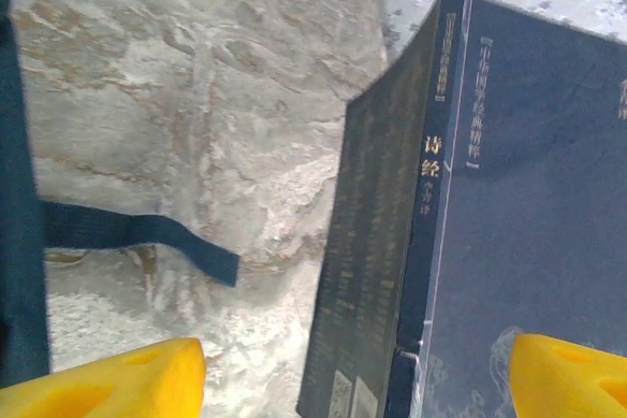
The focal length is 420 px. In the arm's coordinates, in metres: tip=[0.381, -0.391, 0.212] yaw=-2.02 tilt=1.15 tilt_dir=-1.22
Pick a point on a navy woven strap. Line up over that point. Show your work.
Navy woven strap: at (72, 227)
Going straight down, the gripper lands at: (12, 336)
Gap right in the picture ≈ 0.016 m
Gap up in the picture ≈ 0.054 m
Picture right, in the arm's axes = (cos(yaw), sin(yaw)) = (cos(-2.02), sin(-2.02)) = (-0.434, -0.901)
Picture up, in the arm's axes = (-sin(yaw), cos(yaw)) = (0.901, -0.434)
Move = gap right * picture right + gap up * picture up = 0.016 * (-0.434, -0.901) + 0.054 * (0.901, -0.434) = (0.042, -0.038) m
New position = tip + move = (0.381, -0.391) + (0.042, -0.038) = (0.423, -0.429) m
Distance to move = sqrt(0.042^2 + (-0.038)^2) = 0.057 m
Lined up to begin with (within 0.02 m)? 0.057 >= 0.02, so no
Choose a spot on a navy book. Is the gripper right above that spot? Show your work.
Navy book: at (538, 221)
Going straight down, the gripper lands at: (12, 336)
Gap right in the picture ≈ 0.069 m
Gap up in the picture ≈ 0.040 m
Picture right, in the arm's axes = (cos(yaw), sin(yaw)) = (cos(-2.02), sin(-2.02)) = (-0.434, -0.901)
Picture up, in the arm's axes = (-sin(yaw), cos(yaw)) = (0.901, -0.434)
Move = gap right * picture right + gap up * picture up = 0.069 * (-0.434, -0.901) + 0.040 * (0.901, -0.434) = (0.006, -0.080) m
New position = tip + move = (0.381, -0.391) + (0.006, -0.080) = (0.387, -0.471) m
Distance to move = sqrt(0.006^2 + (-0.080)^2) = 0.080 m
Lined up (within 0.02 m)? 0.080 >= 0.02, so no
